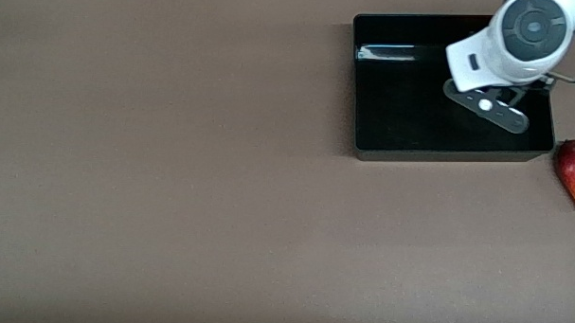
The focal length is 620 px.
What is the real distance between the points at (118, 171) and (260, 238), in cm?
27.3
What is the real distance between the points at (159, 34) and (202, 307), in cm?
49.5
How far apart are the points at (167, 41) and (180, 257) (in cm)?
39.5
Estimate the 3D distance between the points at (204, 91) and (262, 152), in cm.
15.9
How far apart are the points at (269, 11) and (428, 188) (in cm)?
44.2
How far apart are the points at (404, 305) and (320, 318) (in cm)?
13.8
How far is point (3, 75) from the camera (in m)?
1.127
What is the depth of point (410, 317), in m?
0.997
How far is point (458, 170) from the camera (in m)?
1.070
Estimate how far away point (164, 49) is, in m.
1.147
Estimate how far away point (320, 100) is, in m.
1.115
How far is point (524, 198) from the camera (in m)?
1.058
